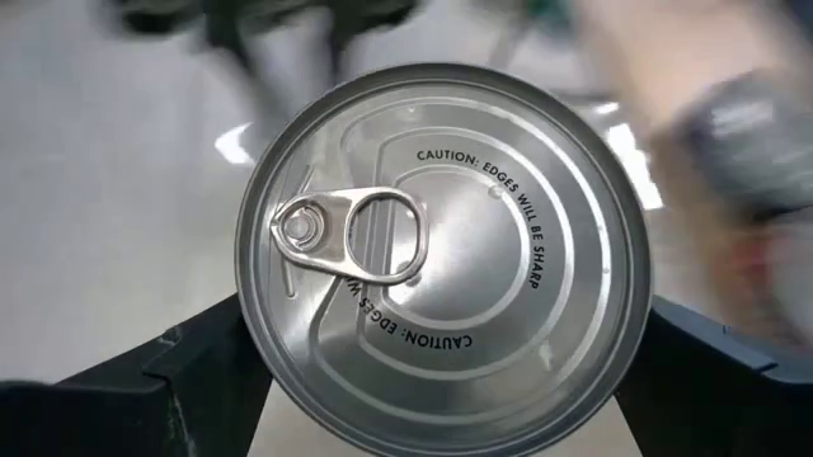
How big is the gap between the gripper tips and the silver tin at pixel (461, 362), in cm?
about 3.4 cm
